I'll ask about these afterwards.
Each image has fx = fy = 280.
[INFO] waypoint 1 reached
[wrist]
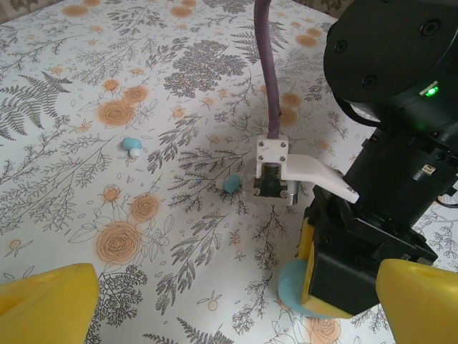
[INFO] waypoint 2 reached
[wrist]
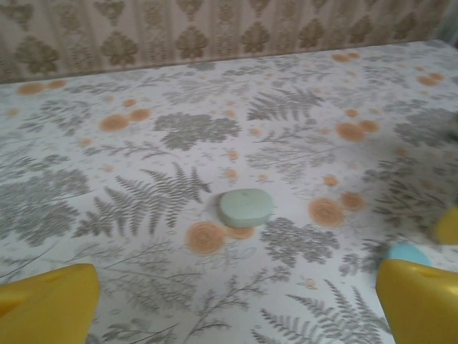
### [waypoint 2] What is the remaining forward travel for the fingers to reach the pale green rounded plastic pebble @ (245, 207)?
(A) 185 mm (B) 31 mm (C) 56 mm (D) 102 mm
A

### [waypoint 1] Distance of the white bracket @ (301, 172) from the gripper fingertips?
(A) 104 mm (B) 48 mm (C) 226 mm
A

